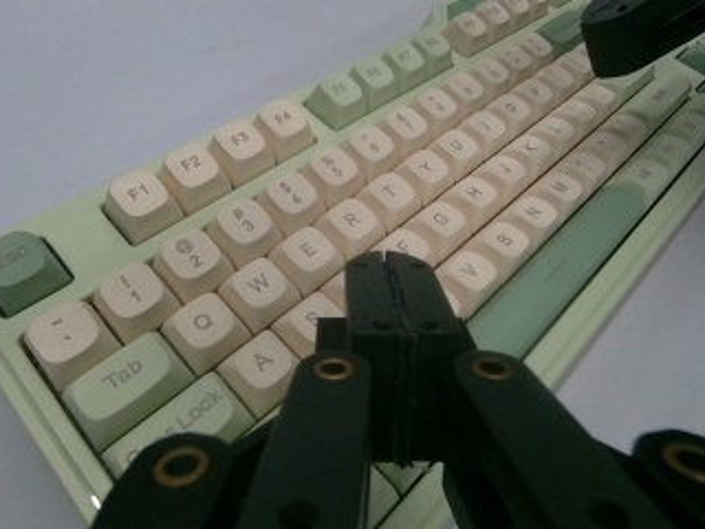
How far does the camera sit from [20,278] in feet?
0.398

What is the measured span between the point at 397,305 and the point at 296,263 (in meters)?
0.066

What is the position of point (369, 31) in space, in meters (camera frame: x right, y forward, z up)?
(0.009, 0.284, 0.138)

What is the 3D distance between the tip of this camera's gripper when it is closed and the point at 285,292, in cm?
3.4

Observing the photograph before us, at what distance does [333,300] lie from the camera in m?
0.138

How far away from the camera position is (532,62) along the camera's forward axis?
224mm

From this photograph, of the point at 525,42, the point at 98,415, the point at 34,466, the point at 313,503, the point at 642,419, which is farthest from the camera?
the point at 525,42

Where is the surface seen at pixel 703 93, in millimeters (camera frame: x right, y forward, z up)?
(169, 237, 83)

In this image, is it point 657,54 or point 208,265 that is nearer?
point 208,265

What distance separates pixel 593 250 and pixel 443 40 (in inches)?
4.54

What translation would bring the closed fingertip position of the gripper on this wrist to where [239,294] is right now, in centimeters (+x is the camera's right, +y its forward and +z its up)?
(-3.7, 1.9, -0.1)

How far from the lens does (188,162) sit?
15.1 centimetres

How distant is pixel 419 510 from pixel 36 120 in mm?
224

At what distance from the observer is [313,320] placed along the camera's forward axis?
132mm

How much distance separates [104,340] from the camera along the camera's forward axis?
12.0cm

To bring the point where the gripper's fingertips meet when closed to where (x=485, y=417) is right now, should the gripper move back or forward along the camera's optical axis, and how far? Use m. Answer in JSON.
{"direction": "back", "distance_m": 0.056}

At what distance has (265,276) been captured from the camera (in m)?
0.138

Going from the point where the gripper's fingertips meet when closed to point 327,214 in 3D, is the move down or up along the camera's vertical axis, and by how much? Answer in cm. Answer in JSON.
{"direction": "up", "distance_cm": 2.3}

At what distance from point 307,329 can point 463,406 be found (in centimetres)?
7.1

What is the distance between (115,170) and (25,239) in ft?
0.260

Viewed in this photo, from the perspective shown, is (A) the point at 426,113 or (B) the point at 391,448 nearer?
(B) the point at 391,448

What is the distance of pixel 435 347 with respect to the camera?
0.241 ft

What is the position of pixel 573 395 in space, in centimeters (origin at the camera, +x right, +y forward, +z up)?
(7.3, 16.1, -4.4)

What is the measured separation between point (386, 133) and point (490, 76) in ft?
0.204

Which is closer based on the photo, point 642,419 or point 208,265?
point 208,265

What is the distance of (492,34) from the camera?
9.08 inches

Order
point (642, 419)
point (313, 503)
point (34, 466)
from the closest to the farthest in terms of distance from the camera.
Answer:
point (313, 503) → point (34, 466) → point (642, 419)
